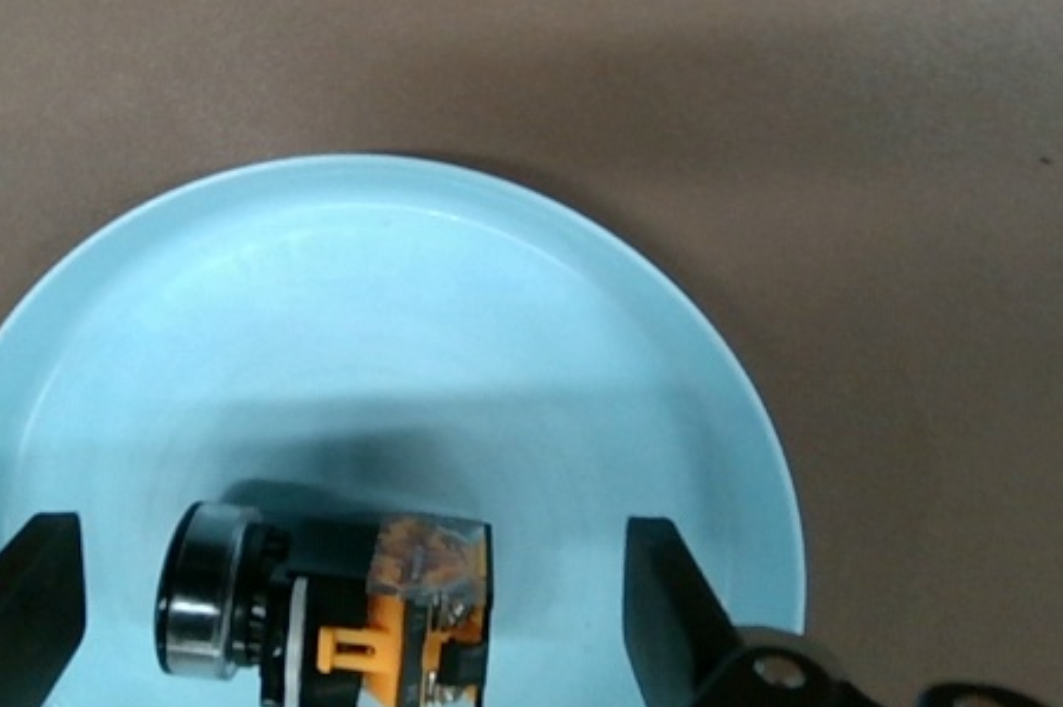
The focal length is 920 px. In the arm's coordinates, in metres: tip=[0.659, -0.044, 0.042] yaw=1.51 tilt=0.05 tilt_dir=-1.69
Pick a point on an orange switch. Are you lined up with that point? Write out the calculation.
Orange switch: pixel (333, 620)
Where the gripper would land: (375, 477)
Error right in the image ≈ -0.006 m
Error up in the image ≈ -0.017 m
Image right, in the arm's axes = (cos(yaw), sin(yaw)) = (cos(1.51), sin(1.51)) = (0.061, 0.998)
Image up, in the arm's axes = (-sin(yaw), cos(yaw)) = (-0.998, 0.061)
Move = error right × image right + error up × image up = -0.006 × (0.061, 0.998) + (-0.017) × (-0.998, 0.061) = (0.017, -0.007) m
New position = tip + move = (0.659, -0.044) + (0.017, -0.007) = (0.676, -0.051) m
Distance to move = √(0.017² + (-0.007)²) = 0.018 m
Lined up (within 0.02 m)? 0.018 < 0.02, so yes
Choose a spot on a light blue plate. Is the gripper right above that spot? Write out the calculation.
Light blue plate: pixel (357, 281)
Where the gripper would land: (375, 477)
Error right in the image ≈ -0.003 m
Error up in the image ≈ 0.046 m
Image right, in the arm's axes = (cos(yaw), sin(yaw)) = (cos(1.51), sin(1.51)) = (0.061, 0.998)
Image up, in the arm's axes = (-sin(yaw), cos(yaw)) = (-0.998, 0.061)
Move = error right × image right + error up × image up = -0.003 × (0.061, 0.998) + 0.046 × (-0.998, 0.061) = (-0.046, 0.000) m
New position = tip + move = (0.659, -0.044) + (-0.046, 0.000) = (0.613, -0.044) m
Distance to move = √((-0.046)² + 0.000²) = 0.046 m
Lined up (within 0.02 m)? 0.046 ≥ 0.02, so no
